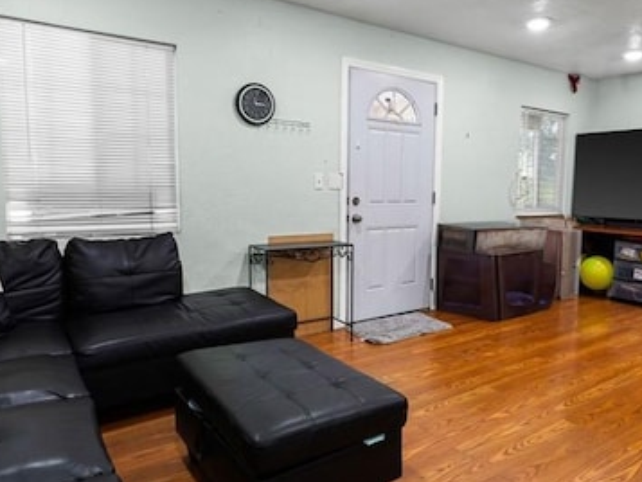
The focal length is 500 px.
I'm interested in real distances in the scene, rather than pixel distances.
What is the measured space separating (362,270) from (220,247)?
1230 mm

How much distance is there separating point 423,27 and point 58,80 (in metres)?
2.64

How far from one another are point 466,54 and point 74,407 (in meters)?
4.21

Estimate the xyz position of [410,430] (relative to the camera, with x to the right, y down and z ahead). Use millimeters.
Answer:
(450, 918, 2399)

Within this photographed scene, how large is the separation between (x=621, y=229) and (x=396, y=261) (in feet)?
7.97

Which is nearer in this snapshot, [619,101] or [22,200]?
[22,200]

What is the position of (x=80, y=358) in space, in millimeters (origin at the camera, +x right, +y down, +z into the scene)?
(-1055, 525, 2430)

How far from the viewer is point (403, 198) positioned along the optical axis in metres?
4.33

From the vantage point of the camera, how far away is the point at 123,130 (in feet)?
10.7

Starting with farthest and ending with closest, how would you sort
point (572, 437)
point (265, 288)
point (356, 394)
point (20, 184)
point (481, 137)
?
point (481, 137) > point (265, 288) > point (20, 184) > point (572, 437) > point (356, 394)

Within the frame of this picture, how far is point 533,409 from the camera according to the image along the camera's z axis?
2.54 meters

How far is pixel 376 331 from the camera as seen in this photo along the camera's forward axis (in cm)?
390

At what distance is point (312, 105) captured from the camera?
3798 millimetres

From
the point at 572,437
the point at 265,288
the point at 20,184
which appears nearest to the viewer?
the point at 572,437

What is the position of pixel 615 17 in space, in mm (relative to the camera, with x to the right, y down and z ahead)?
(2219, -1683, 3414)

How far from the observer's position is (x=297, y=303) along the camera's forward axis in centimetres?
389

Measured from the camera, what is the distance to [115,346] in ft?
8.14

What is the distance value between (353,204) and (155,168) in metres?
1.50

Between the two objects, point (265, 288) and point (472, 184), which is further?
point (472, 184)

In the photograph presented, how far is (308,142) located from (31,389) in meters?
2.45

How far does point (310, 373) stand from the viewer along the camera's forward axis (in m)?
1.94

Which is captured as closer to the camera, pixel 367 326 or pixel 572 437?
pixel 572 437

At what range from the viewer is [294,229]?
3844 millimetres
